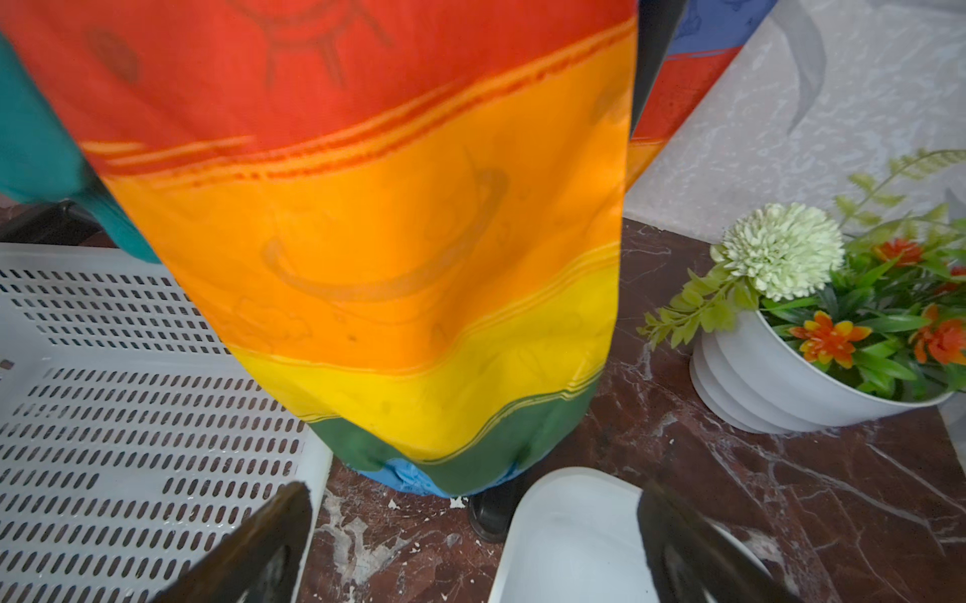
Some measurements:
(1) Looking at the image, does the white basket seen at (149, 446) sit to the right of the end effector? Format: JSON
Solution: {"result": false}
